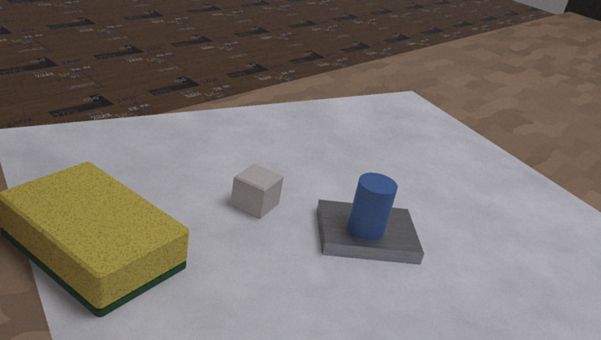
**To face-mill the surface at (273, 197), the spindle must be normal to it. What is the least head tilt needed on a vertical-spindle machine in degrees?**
90

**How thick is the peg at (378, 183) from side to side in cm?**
2.9

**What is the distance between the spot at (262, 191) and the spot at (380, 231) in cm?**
9.4

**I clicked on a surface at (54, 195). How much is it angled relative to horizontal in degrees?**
0

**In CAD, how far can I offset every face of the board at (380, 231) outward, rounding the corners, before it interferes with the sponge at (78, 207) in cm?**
10.0

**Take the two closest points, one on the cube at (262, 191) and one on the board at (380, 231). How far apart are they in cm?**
3.1

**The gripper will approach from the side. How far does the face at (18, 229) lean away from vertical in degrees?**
0

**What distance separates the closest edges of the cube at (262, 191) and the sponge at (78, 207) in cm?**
7.5

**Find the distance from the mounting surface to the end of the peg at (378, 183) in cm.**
4.2

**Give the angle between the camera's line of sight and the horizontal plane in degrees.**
30

